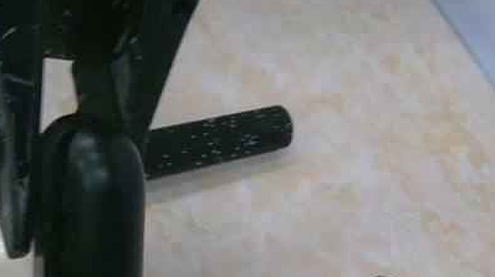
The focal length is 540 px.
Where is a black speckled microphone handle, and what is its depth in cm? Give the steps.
Pixel: (220, 140)
Opposite edges: (213, 118), (223, 162)
Span in pixels = sqrt((223 - 213)^2 + (162 - 118)^2) = 45 px
Real span ≈ 3.7 cm
Distance from the camera = focal length * real span / span in pixels = 540 * 3.7 / 45 = 44.4 cm
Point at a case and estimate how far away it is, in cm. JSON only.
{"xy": [92, 226], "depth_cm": 14.5}
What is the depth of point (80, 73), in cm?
20.0
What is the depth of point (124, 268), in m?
0.152
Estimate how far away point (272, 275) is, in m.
0.438
